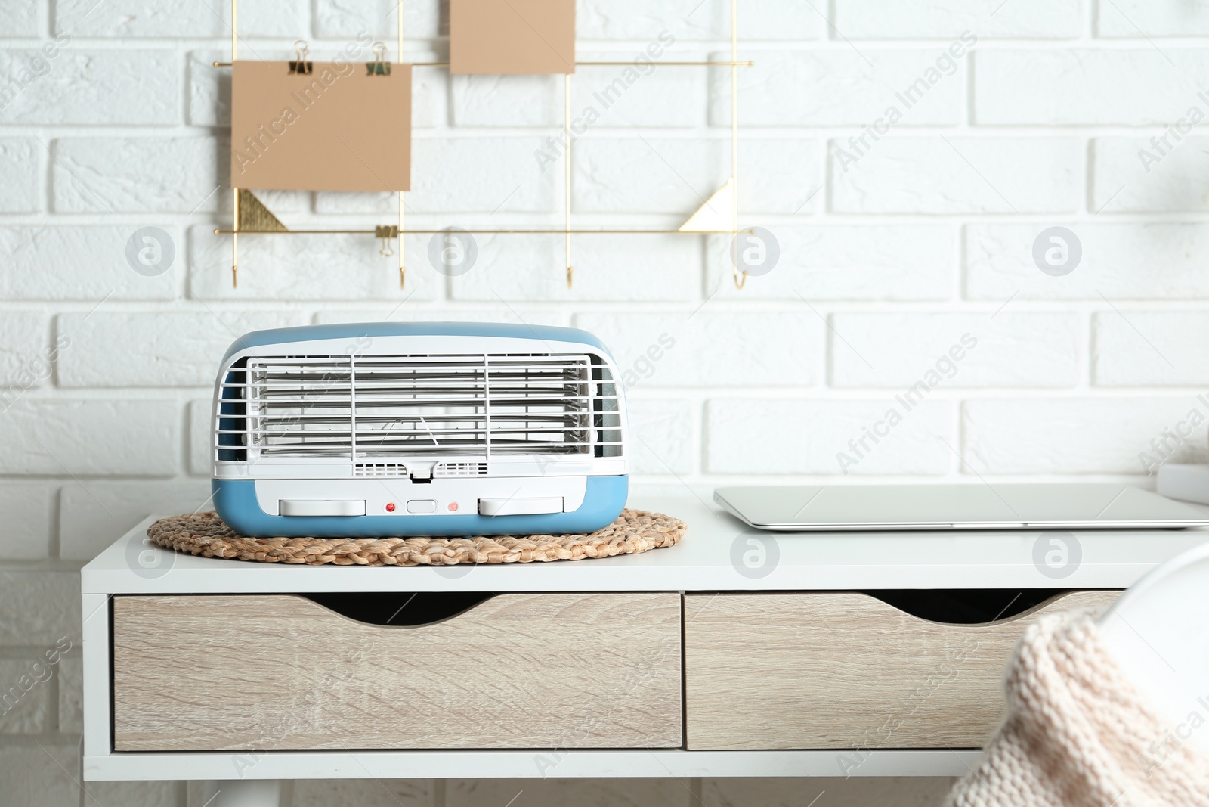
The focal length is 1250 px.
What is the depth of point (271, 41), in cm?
115.7
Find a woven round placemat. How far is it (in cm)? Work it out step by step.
Pixel: (416, 550)
Endpoints: (155, 542), (681, 535)
Size in the image = sqrt((681 - 155)^2 + (542 - 535)^2) = 526 px
Real size: about 36.6 cm
Distance from the camera = focal length * real size / size in the image = 1250 * 36.6 / 526 = 87.0 cm
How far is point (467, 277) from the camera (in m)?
1.170
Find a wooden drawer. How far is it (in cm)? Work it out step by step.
Pixel: (398, 675)
Endpoints: (118, 675), (678, 671)
Size in the image = sqrt((678 - 118)^2 + (675 - 671)^2) = 560 px
Real size: about 37.9 cm
Distance from the camera = focal length * real size / size in the image = 1250 * 37.9 / 560 = 84.6 cm
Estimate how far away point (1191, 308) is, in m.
1.184
